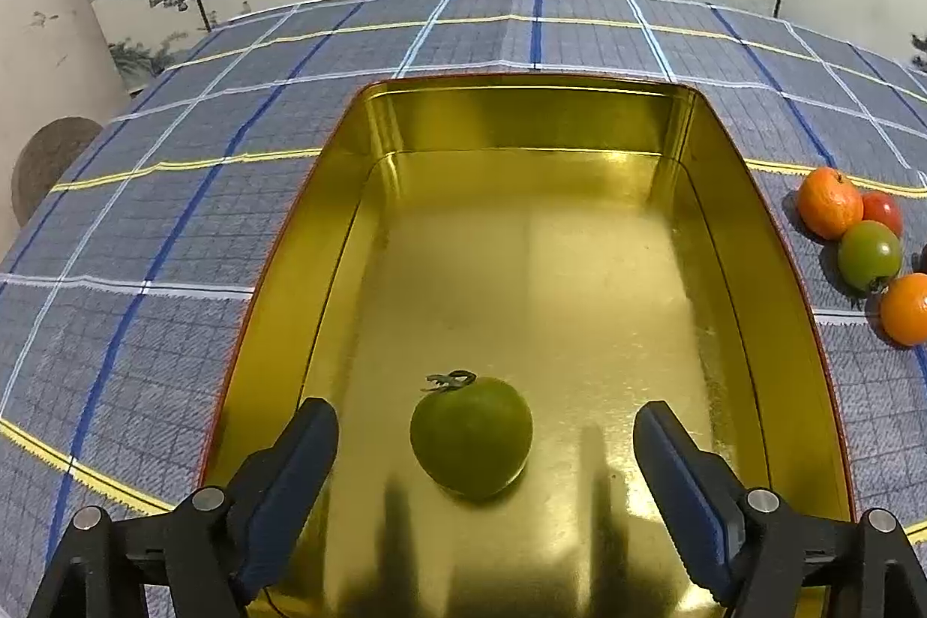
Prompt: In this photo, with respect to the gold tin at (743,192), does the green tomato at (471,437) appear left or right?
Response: left

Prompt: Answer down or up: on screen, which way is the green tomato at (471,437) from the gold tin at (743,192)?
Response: down

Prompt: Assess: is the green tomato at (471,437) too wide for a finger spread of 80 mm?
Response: no

